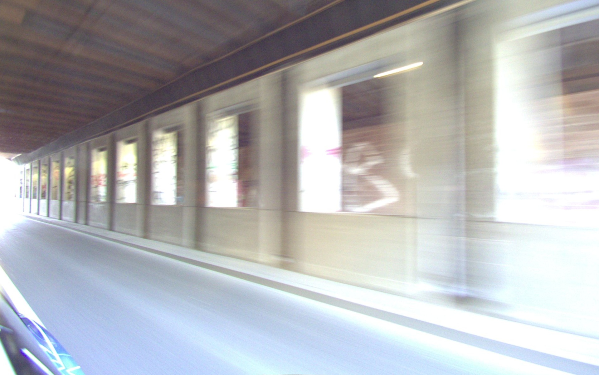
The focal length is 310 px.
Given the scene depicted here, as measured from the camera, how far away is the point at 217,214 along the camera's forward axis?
7360 mm

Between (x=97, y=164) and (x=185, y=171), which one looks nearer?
(x=185, y=171)

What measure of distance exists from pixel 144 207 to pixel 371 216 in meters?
8.42

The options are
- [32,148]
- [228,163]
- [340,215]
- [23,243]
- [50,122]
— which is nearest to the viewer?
[340,215]

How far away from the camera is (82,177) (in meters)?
14.8

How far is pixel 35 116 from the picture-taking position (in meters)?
13.3

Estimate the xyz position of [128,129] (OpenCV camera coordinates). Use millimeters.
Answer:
(-5969, -1973, 11172)

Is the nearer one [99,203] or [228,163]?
[228,163]

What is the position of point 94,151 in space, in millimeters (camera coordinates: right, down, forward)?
(-8989, -1523, 13976)

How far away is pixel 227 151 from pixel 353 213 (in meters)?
3.88

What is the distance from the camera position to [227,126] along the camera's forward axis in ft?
26.0

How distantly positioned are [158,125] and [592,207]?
1197 cm

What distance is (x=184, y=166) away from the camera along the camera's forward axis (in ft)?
27.6

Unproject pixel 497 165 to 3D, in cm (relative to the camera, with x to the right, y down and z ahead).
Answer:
(239, -24, 366)

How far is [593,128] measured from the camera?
788cm

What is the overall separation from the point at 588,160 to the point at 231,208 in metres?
8.99

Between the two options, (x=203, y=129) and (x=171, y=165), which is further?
(x=171, y=165)

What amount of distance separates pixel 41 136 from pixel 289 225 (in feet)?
56.0

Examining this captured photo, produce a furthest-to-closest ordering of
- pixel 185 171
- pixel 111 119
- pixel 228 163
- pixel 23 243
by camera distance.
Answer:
pixel 111 119 → pixel 23 243 → pixel 185 171 → pixel 228 163

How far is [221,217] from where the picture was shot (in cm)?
725

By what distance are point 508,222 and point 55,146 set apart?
73.7 ft

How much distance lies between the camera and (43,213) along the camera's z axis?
20.3 m

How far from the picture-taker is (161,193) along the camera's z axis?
9.81 m
